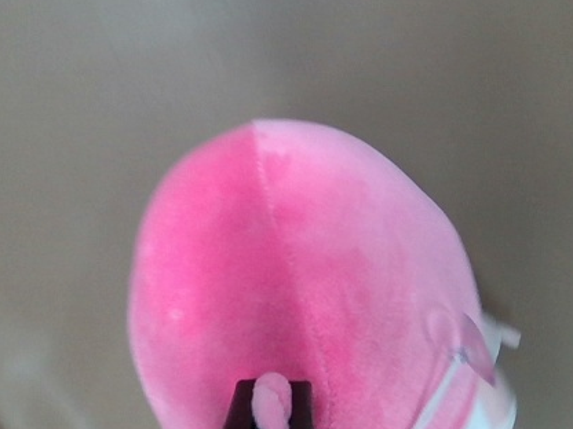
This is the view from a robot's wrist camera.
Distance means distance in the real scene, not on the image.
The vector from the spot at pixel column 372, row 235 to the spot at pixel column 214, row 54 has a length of 372 mm.
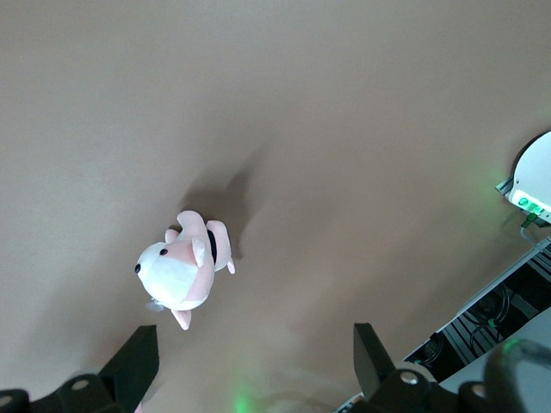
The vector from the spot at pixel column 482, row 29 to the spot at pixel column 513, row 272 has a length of 573 mm.
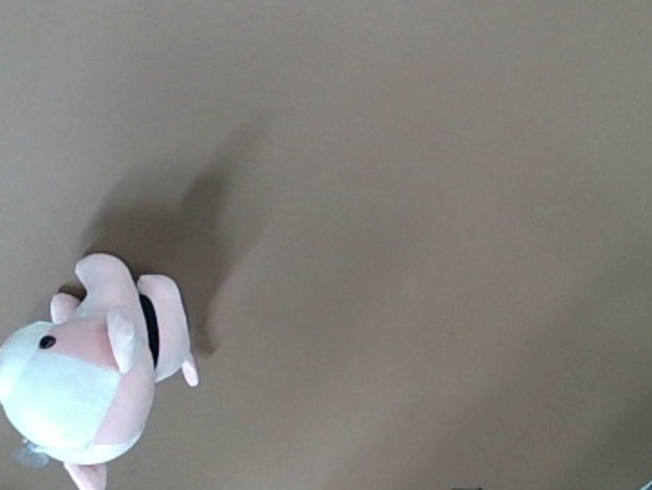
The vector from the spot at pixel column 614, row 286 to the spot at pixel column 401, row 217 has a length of 232 mm.
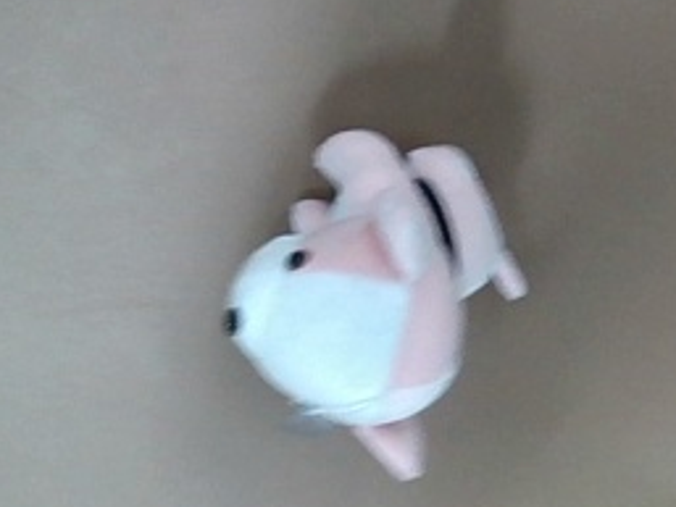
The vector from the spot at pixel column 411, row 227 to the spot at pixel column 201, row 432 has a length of 300 mm.
